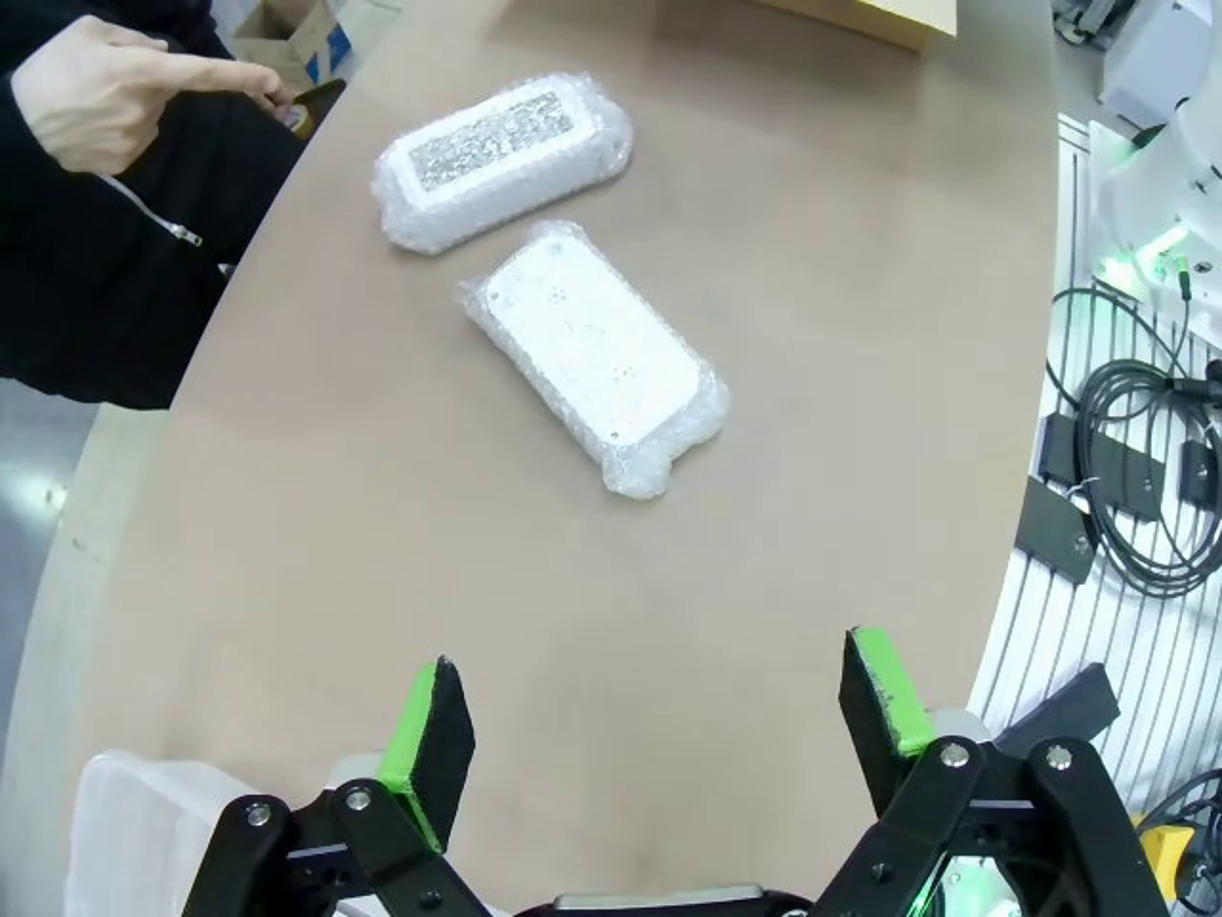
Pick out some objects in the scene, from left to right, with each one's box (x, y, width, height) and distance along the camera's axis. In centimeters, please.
1. white plastic bin: [65, 751, 191, 166], 34.2 cm
2. cardboard box: [231, 0, 120, 96], 159.0 cm
3. bubble-wrapped white box: [372, 73, 260, 181], 41.8 cm
4. bubble-wrapped white box: [462, 222, 267, 277], 37.9 cm
5. black metal plate: [1016, 478, 80, 107], 52.5 cm
6. black metal plate: [1037, 415, 128, 107], 52.9 cm
7. coiled black cable: [1046, 287, 176, 313], 54.7 cm
8. black metal plate: [1178, 439, 40, 71], 52.0 cm

